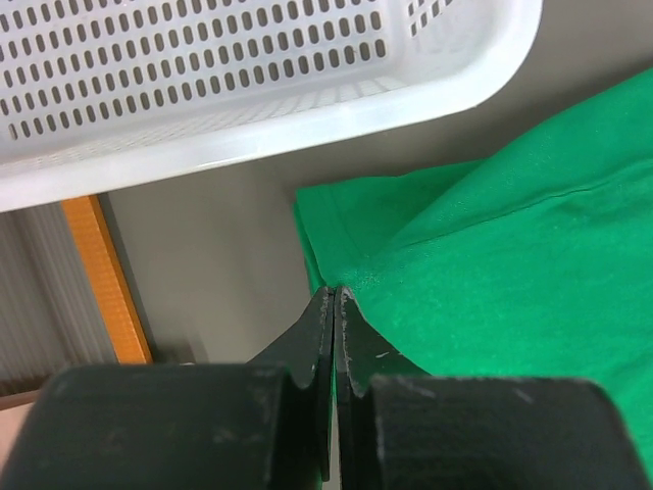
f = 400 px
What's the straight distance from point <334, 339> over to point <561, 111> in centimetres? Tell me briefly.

They're about 22.9 cm apart.

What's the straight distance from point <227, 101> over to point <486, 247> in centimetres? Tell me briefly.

They're about 19.2 cm apart.

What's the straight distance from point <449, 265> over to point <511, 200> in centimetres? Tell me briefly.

They're about 5.7 cm apart.

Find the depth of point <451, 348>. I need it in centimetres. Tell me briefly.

27.9 cm or so.

